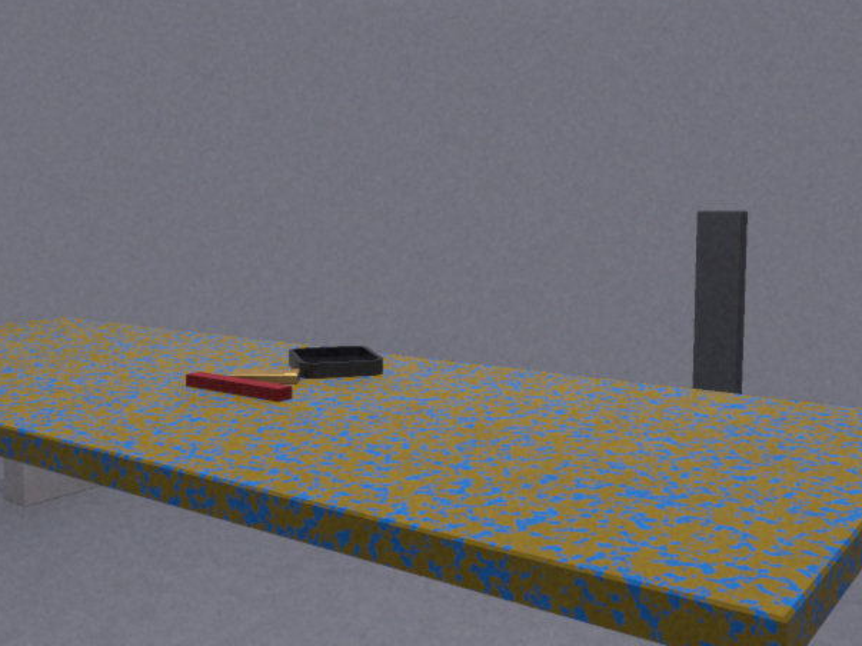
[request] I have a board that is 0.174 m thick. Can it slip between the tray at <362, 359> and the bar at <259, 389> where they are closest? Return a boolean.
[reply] False
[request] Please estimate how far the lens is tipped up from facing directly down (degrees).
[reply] 83°.
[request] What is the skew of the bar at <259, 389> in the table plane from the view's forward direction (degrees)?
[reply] 53°.
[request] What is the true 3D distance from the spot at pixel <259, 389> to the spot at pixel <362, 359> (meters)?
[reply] 0.229 m.
